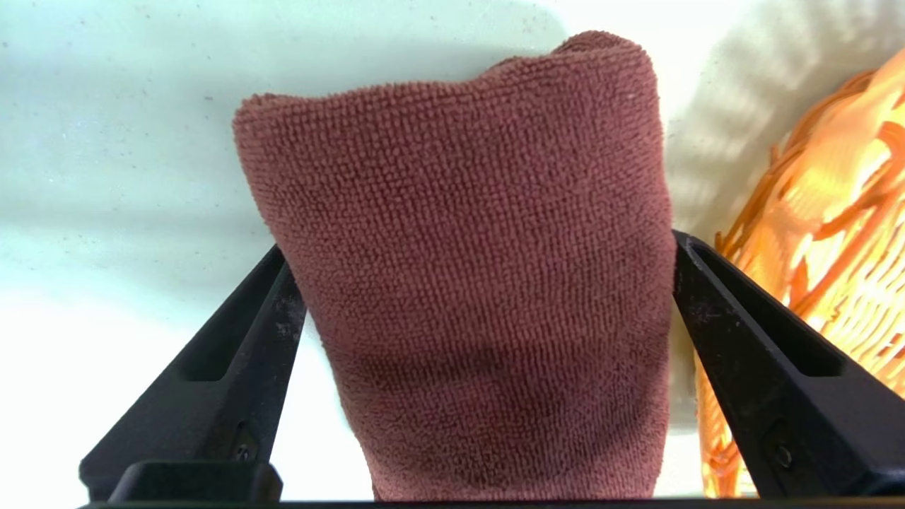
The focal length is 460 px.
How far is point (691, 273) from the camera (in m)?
0.105
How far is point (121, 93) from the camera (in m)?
0.111
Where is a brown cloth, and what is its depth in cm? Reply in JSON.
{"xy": [463, 200], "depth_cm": 7.5}
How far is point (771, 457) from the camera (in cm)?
7.9
